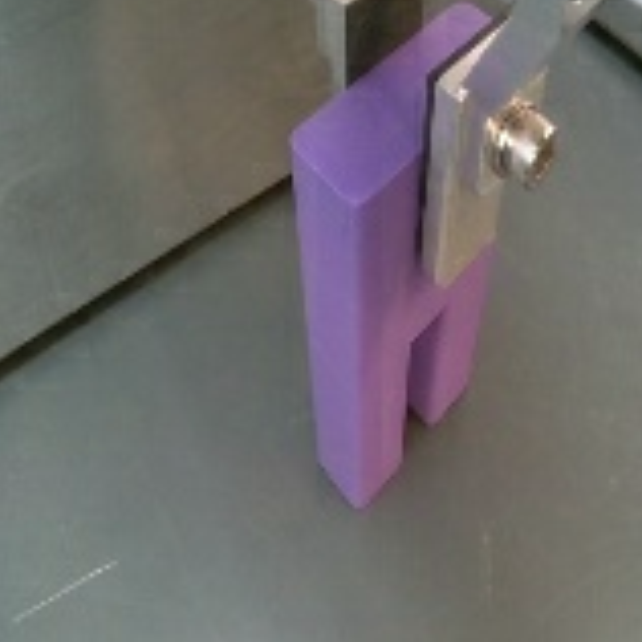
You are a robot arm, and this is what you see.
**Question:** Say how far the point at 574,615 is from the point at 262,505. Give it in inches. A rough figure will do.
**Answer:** Approximately 4 inches.

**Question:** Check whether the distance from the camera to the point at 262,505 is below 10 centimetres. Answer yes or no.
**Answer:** No

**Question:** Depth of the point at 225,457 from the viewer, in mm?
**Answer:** 209 millimetres, roughly.

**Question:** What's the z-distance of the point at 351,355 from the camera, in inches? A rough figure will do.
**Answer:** Looks like 6 inches.

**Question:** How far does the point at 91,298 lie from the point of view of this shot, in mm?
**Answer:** It's 235 millimetres away.

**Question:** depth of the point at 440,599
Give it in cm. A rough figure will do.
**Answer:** Somewhere near 18 centimetres.

